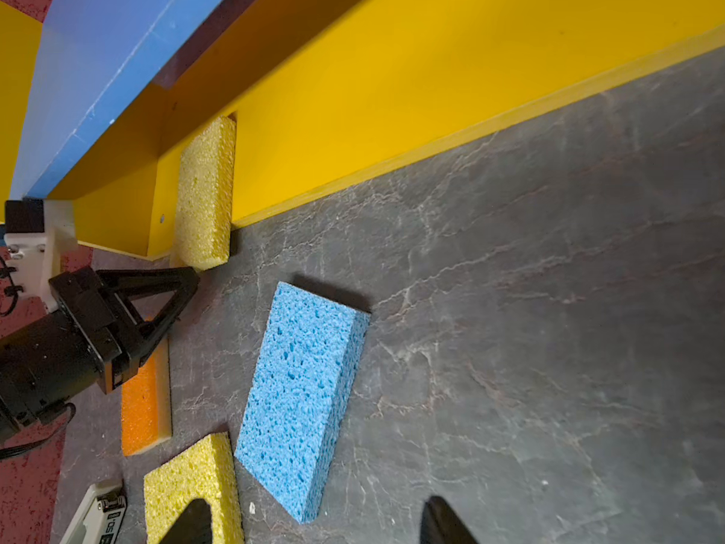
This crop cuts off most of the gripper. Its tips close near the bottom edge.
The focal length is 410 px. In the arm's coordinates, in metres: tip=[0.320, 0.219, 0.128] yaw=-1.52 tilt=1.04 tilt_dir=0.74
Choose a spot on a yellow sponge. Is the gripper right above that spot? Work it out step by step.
Yellow sponge: pixel (210, 153)
Spot straight below the gripper: (513, 476)
Gap right in the image ≈ -0.212 m
Gap up in the image ≈ 0.226 m
Image right, in the arm's axes = (cos(yaw), sin(yaw)) = (cos(-1.52), sin(-1.52)) = (0.051, -0.999)
Image up, in the arm's axes = (-sin(yaw), cos(yaw)) = (0.999, 0.051)
Move = gap right × image right + gap up × image up = -0.212 × (0.051, -0.999) + 0.226 × (0.999, 0.051) = (0.215, 0.223) m
New position = tip + move = (0.320, 0.219) + (0.215, 0.223) = (0.535, 0.442) m
Distance to move = √(0.215² + 0.223²) = 0.310 m
Lined up (within 0.02 m)? 0.310 ≥ 0.02, so no
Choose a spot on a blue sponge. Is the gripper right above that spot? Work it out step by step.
Blue sponge: pixel (314, 334)
Spot straight below the gripper: (513, 476)
Gap right in the image ≈ -0.102 m
Gap up in the image ≈ 0.066 m
Image right, in the arm's axes = (cos(yaw), sin(yaw)) = (cos(-1.52), sin(-1.52)) = (0.051, -0.999)
Image up, in the arm's axes = (-sin(yaw), cos(yaw)) = (0.999, 0.051)
Move = gap right × image right + gap up × image up = -0.102 × (0.051, -0.999) + 0.066 × (0.999, 0.051) = (0.061, 0.105) m
New position = tip + move = (0.320, 0.219) + (0.061, 0.105) = (0.381, 0.324) m
Distance to move = √(0.061² + 0.105²) = 0.121 m
Lined up (within 0.02 m)? 0.121 ≥ 0.02, so no
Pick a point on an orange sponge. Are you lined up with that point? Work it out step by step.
Orange sponge: pixel (146, 414)
Spot straight below the gripper: (513, 476)
Gap right in the image ≈ -0.319 m
Gap up in the image ≈ 0.020 m
Image right, in the arm's axes = (cos(yaw), sin(yaw)) = (cos(-1.52), sin(-1.52)) = (0.051, -0.999)
Image up, in the arm's axes = (-sin(yaw), cos(yaw)) = (0.999, 0.051)
Move = gap right × image right + gap up × image up = -0.319 × (0.051, -0.999) + 0.020 × (0.999, 0.051) = (0.004, 0.320) m
New position = tip + move = (0.320, 0.219) + (0.004, 0.320) = (0.324, 0.539) m
Distance to move = √(0.004² + 0.320²) = 0.320 m
Lined up (within 0.02 m)? 0.320 ≥ 0.02, so no
